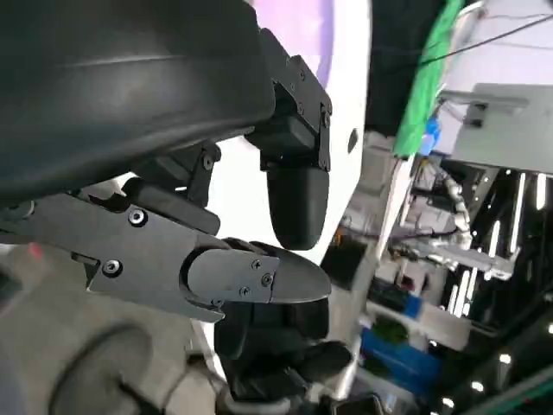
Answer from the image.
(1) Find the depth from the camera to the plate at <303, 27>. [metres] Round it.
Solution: about 0.4 m
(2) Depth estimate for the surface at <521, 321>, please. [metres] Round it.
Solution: about 3.9 m
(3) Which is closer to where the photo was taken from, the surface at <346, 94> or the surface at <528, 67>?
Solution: the surface at <346, 94>
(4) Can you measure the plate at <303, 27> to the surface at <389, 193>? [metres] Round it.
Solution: about 0.9 m
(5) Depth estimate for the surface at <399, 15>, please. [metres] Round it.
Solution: about 0.8 m
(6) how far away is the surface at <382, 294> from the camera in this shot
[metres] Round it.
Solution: about 4.8 m
